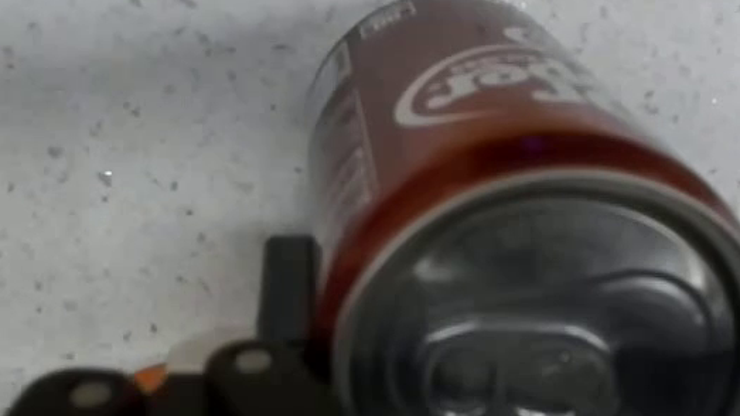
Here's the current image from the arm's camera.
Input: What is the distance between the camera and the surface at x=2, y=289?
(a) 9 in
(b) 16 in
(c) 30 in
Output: a
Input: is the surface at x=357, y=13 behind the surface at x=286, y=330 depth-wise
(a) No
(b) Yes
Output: b
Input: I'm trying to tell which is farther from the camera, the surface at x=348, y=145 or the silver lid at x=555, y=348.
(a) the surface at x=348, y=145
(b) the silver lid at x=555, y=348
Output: a
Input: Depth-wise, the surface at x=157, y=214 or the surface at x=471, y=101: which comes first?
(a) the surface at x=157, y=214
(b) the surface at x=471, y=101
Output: b
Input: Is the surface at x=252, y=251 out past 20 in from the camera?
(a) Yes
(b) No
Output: b
